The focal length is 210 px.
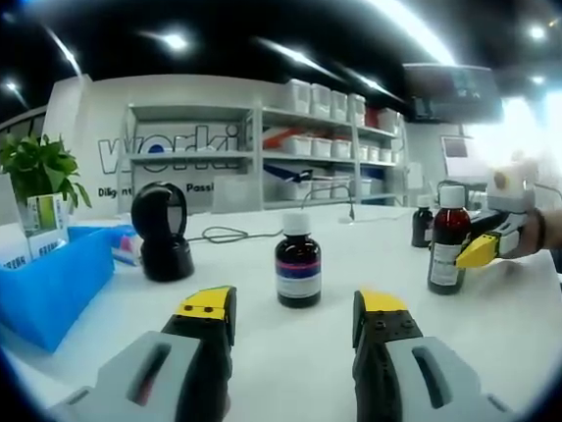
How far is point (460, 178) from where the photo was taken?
2.400 feet

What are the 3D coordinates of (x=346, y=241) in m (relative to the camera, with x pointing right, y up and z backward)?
(0.144, -0.068, -0.435)

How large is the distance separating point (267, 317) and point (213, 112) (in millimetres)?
2398

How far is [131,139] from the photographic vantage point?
1.974 meters

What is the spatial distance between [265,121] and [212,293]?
8.562 feet

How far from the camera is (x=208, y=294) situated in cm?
9.9

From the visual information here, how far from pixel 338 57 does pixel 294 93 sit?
1.351 m

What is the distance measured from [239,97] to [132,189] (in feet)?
6.193

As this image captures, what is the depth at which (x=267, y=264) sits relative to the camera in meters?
0.331

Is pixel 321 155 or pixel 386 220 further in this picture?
pixel 321 155

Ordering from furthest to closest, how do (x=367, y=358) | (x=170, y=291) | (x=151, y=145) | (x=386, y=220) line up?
(x=151, y=145) → (x=386, y=220) → (x=170, y=291) → (x=367, y=358)

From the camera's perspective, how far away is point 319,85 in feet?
7.502

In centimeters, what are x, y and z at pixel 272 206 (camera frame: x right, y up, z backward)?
(-10.4, 5.2, -243.6)

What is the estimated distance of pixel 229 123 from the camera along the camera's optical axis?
2.527 metres

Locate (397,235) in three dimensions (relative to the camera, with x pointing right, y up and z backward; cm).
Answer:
(28.5, -6.1, -44.7)

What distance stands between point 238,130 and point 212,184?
800 millimetres

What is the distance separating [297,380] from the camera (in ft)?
0.333

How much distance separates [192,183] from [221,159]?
1.612 feet

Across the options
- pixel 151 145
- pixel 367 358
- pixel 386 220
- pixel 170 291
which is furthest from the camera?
pixel 151 145

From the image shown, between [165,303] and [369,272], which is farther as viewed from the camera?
[369,272]

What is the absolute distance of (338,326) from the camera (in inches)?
6.26

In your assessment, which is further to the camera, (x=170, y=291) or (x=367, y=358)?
(x=170, y=291)

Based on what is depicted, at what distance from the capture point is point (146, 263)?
24.3cm
